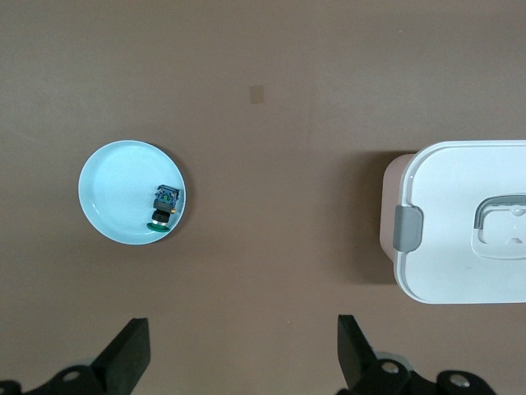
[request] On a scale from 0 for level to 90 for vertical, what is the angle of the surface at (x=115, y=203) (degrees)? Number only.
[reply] 1
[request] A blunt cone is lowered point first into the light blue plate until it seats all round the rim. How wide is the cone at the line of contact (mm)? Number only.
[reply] 173
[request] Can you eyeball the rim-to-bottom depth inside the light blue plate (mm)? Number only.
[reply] 13
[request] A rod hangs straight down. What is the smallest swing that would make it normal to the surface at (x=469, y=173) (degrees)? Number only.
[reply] 4
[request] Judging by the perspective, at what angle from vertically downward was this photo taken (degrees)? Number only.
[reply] 10
